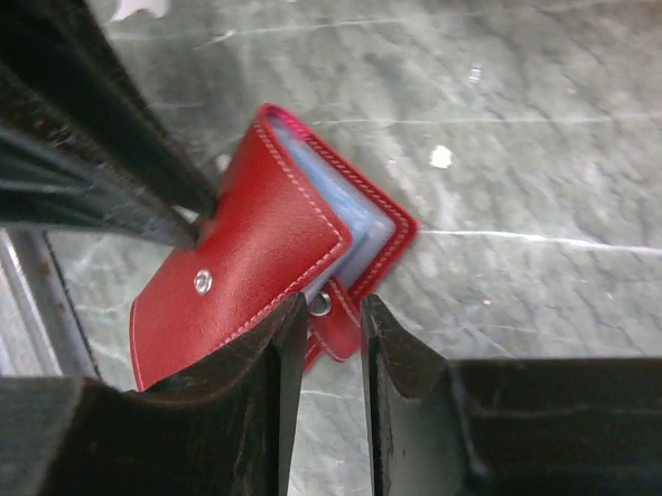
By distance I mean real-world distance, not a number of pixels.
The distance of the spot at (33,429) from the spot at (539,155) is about 150 millimetres.
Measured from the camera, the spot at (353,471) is 198 millimetres away.
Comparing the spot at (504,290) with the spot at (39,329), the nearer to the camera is the spot at (504,290).
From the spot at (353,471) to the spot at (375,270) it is 97 millimetres.
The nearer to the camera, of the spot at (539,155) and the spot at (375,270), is the spot at (539,155).
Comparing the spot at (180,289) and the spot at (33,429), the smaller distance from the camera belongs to the spot at (33,429).
